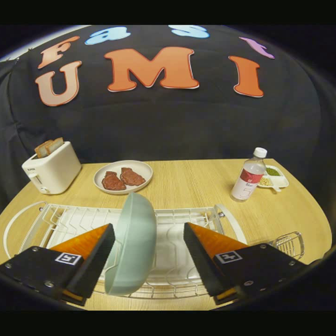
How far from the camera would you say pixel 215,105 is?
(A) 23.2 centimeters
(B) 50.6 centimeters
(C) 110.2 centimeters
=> B
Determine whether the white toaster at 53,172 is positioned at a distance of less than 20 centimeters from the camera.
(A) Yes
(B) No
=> B
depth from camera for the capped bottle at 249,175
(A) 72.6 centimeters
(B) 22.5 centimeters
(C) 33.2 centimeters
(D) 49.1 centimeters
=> C
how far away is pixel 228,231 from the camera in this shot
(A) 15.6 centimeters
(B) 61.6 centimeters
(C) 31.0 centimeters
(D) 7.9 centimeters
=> C
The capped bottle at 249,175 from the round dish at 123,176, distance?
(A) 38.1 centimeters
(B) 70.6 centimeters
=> A
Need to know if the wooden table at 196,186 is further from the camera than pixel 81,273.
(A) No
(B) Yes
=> B
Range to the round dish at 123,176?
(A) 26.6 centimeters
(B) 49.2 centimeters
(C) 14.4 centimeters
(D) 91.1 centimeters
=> B
